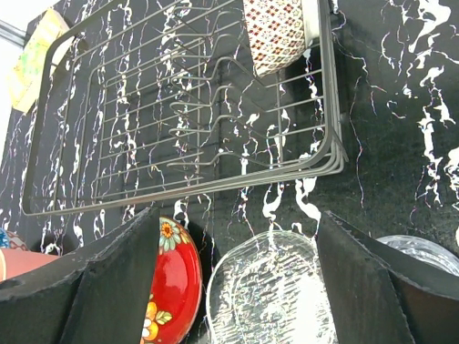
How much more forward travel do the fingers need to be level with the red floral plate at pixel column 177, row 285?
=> The red floral plate at pixel column 177, row 285 is 8.5 cm ahead.
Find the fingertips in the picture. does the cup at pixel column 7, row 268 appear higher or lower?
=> The cup at pixel column 7, row 268 is lower in the picture.
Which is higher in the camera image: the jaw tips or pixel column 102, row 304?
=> The jaw tips are higher in the camera image.
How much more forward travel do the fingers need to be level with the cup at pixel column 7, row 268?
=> The cup at pixel column 7, row 268 is 9.9 cm ahead.
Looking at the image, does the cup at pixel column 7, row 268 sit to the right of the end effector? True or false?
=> false
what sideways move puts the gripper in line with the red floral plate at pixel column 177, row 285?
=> Estimate: 7.0 cm left.
